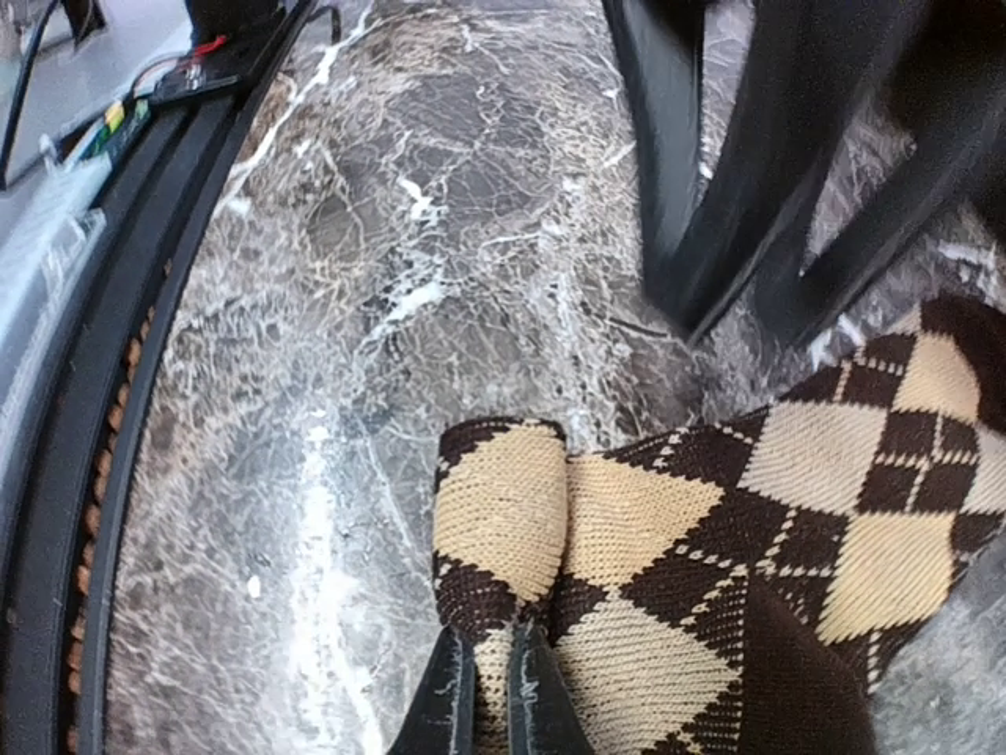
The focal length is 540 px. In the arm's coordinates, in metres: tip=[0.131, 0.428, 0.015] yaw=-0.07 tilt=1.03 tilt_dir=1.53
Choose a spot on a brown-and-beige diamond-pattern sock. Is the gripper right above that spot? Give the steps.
Brown-and-beige diamond-pattern sock: at (728, 581)
Spot straight below the gripper: (490, 652)
Error right in the image ~ 0.051 m
Error up in the image ~ 0.013 m
Image right, in the arm's axes = (cos(yaw), sin(yaw)) = (cos(-0.07), sin(-0.07)) = (0.998, -0.070)
Image up, in the arm's axes = (-sin(yaw), cos(yaw)) = (0.070, 0.998)
Move = error right * image right + error up * image up = 0.051 * (0.998, -0.070) + 0.013 * (0.070, 0.998) = (0.052, 0.009) m
Goal = tip + move = (0.131, 0.428) + (0.052, 0.009) = (0.183, 0.437) m
Length of the move = sqrt(0.052**2 + 0.009**2) = 0.053 m
Lined up (within 0.02 m)? 0.053 >= 0.02, so no
